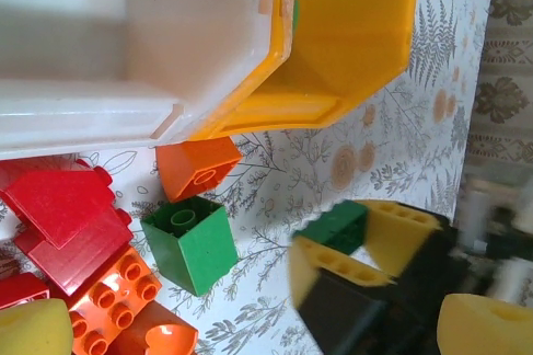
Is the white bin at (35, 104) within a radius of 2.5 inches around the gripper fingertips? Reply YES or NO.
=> NO
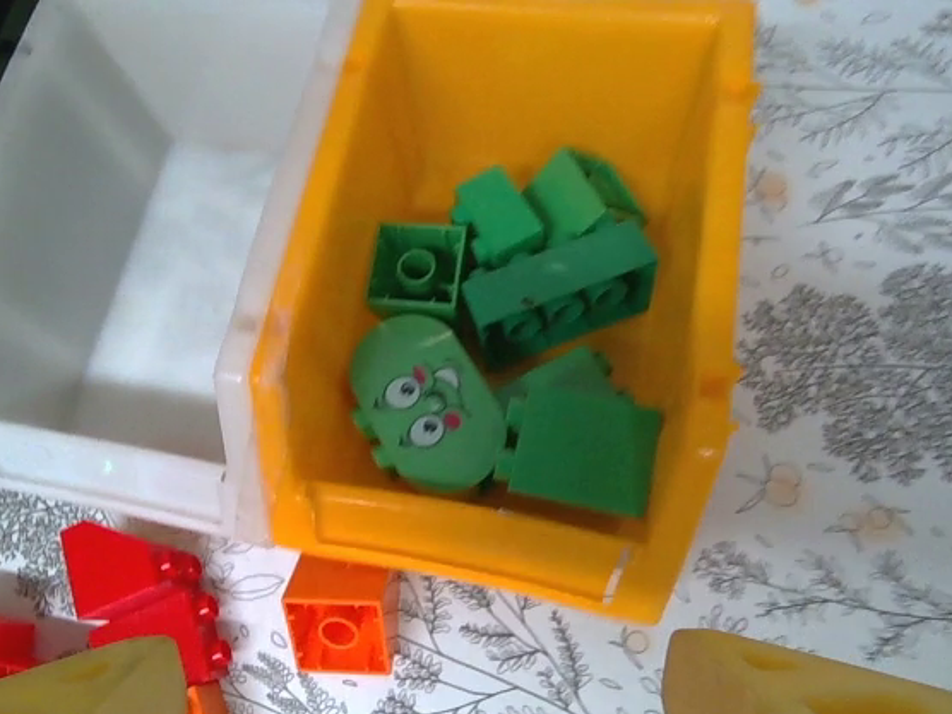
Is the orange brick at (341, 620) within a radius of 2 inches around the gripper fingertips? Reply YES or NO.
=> NO
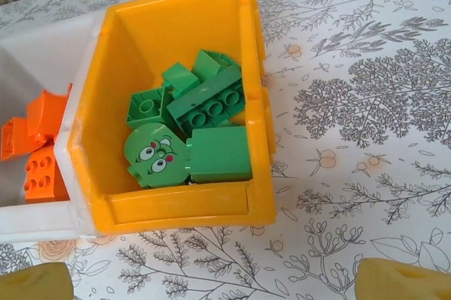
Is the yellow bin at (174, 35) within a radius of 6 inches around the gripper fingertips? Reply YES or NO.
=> NO
